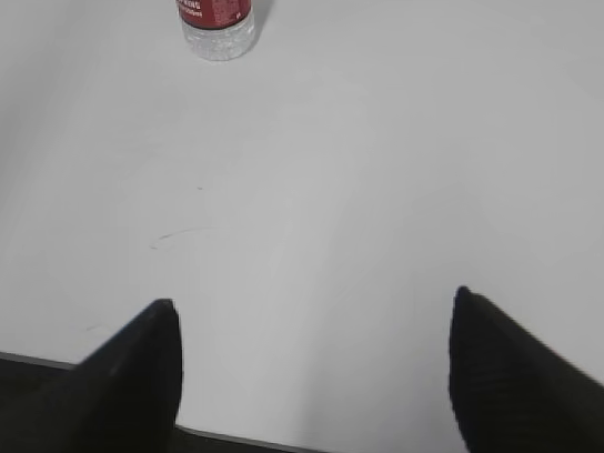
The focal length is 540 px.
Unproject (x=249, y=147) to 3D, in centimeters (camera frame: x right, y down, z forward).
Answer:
(-4.1, -6.2, 42.2)

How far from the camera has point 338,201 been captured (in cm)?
39.1

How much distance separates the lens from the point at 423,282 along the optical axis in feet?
1.161

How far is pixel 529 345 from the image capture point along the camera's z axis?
0.091 m

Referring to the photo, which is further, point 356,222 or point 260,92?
point 260,92

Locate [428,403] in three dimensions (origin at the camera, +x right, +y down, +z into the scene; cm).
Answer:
(7.2, 10.1, 31.4)

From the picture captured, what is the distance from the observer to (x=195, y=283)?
36.3cm

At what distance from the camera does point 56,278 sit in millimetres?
371

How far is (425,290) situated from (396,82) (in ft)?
0.626

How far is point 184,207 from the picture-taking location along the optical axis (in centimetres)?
39.6

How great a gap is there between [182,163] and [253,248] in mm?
95

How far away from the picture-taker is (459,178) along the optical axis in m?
0.397

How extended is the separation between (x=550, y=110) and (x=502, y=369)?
0.388m

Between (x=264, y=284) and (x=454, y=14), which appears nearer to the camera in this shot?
(x=264, y=284)

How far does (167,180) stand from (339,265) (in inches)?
5.76

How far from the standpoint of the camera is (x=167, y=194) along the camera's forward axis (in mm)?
402

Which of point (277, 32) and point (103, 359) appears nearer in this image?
point (103, 359)

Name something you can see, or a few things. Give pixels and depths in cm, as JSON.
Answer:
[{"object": "uncapped Nongfu Spring bottle", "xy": [213, 7], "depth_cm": 42.6}]
